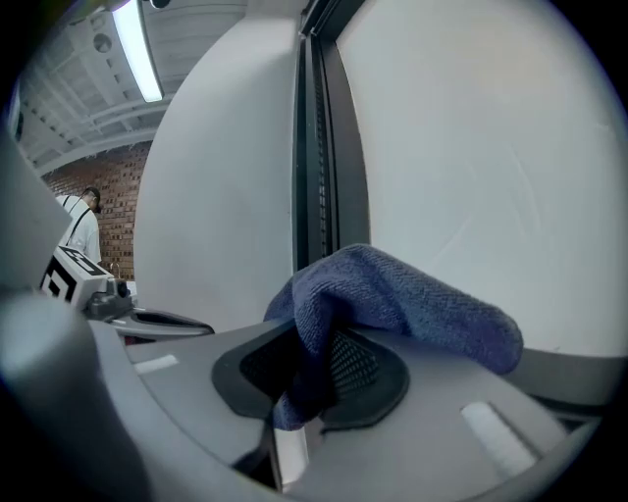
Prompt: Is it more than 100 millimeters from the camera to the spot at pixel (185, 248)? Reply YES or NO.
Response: YES

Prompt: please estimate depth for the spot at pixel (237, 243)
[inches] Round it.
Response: 9 inches

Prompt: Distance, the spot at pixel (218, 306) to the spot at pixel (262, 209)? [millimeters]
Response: 178 millimeters

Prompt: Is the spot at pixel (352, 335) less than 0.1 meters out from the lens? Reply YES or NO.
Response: YES

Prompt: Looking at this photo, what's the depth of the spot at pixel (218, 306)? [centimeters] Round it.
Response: 21 centimeters

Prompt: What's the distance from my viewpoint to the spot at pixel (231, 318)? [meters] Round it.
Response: 0.22 meters

